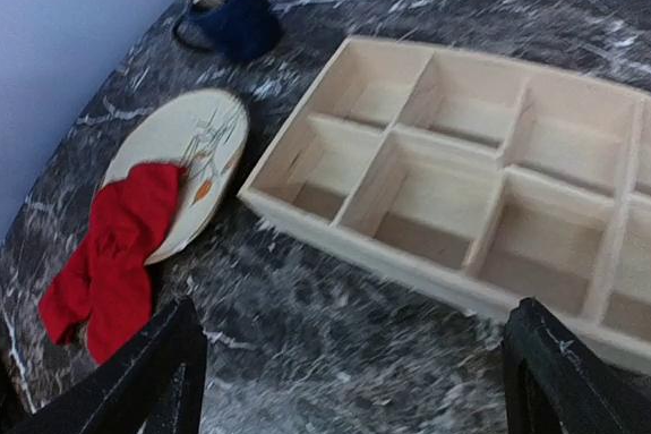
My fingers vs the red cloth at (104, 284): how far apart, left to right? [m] 0.232 metres left
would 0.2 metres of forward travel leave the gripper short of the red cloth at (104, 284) no
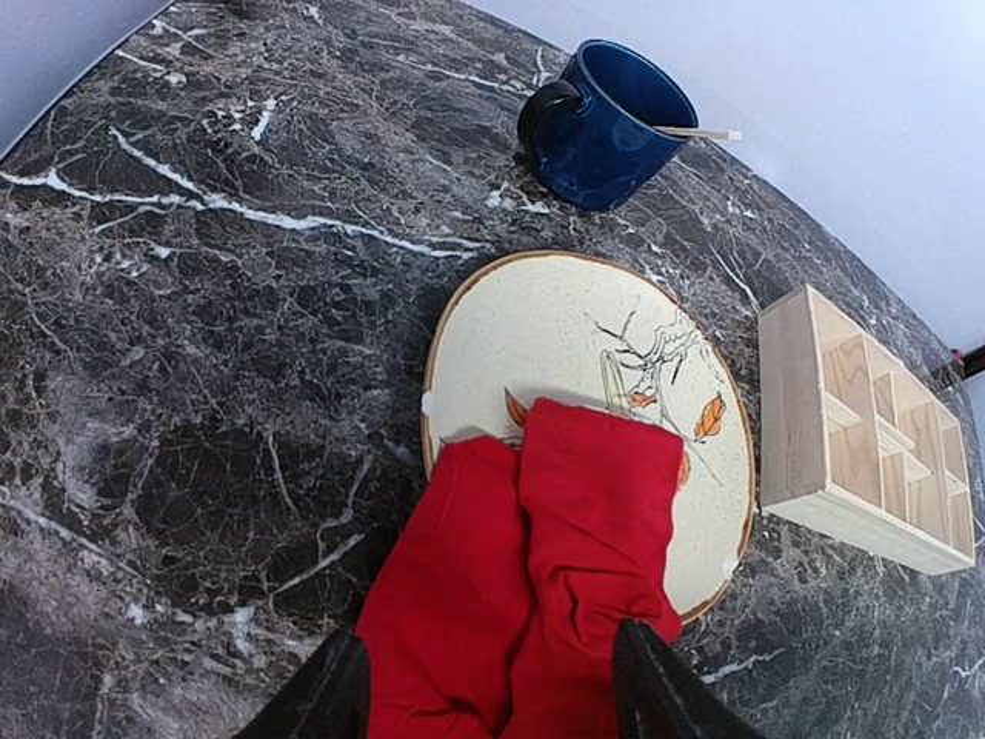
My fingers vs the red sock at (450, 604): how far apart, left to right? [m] 0.014 metres left
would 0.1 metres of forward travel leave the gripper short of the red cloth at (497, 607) no
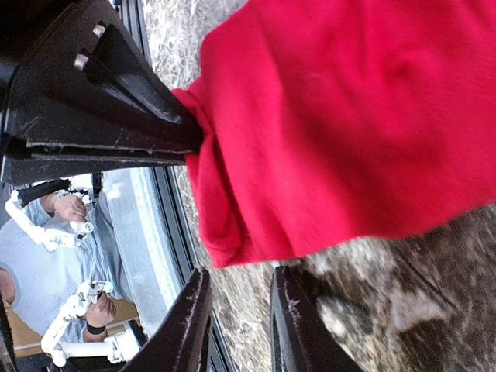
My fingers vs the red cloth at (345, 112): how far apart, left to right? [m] 0.023 metres right
